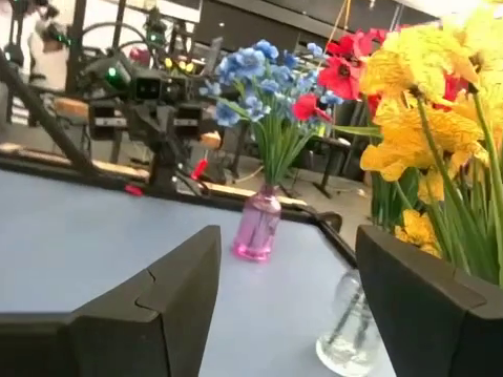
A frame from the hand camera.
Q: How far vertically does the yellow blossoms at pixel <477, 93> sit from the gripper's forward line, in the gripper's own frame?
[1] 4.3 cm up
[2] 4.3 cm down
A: 1
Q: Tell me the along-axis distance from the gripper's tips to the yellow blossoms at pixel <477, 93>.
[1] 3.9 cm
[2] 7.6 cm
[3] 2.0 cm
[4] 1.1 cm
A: 1
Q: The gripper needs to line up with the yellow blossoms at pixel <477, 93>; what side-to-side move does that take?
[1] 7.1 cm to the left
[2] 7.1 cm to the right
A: 2
